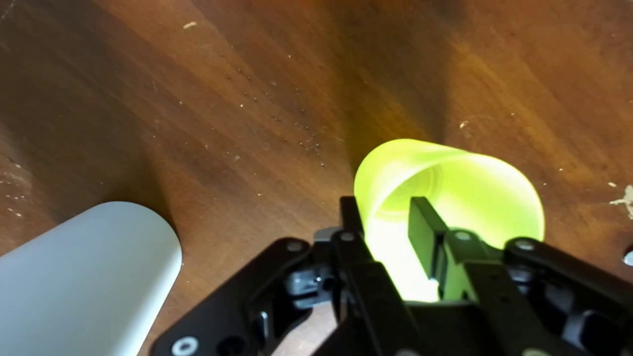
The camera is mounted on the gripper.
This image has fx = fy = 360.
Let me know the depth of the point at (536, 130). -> approximately 224 mm
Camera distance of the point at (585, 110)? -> approximately 221 mm
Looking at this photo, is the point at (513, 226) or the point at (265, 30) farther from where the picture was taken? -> the point at (265, 30)
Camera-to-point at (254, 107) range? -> approximately 215 mm
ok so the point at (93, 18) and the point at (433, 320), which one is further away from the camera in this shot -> the point at (93, 18)
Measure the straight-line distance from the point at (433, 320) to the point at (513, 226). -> approximately 92 mm
